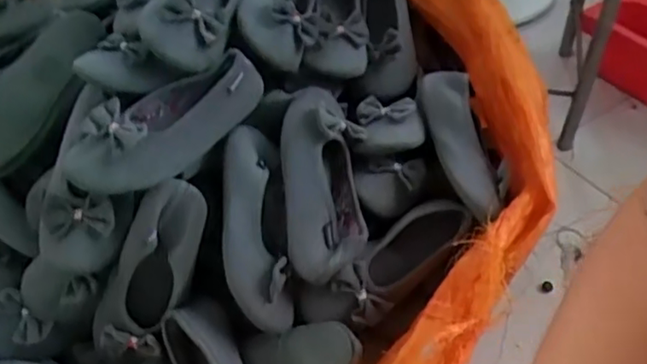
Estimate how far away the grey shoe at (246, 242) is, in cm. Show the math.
Edges: (242, 125), (263, 331)
Real span across the view ≈ 24.1 cm
Apparent span = √((263 - 242)² + (331 - 125)²) = 207 px
Focal length ≈ 620 px
Distance from the camera = focal length × real span / apparent span = 620 × 24.1 / 207 = 72.2 cm
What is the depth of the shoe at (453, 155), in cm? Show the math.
Edges: (439, 71), (480, 221)
Real span across the view ≈ 19.4 cm
Apparent span = √((480 - 439)² + (221 - 71)²) = 156 px
Distance from the camera = focal length × real span / apparent span = 620 × 19.4 / 156 = 77.1 cm
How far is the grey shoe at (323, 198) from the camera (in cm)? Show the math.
Edges: (315, 87), (326, 283)
Real span across the view ≈ 23.5 cm
Apparent span = √((326 - 315)² + (283 - 87)²) = 196 px
Distance from the camera = focal length × real span / apparent span = 620 × 23.5 / 196 = 74.3 cm
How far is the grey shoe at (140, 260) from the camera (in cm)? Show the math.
Edges: (186, 180), (114, 356)
Real span across the view ≈ 21.1 cm
Apparent span = √((186 - 114)² + (356 - 180)²) = 190 px
Distance from the camera = focal length × real span / apparent span = 620 × 21.1 / 190 = 68.9 cm
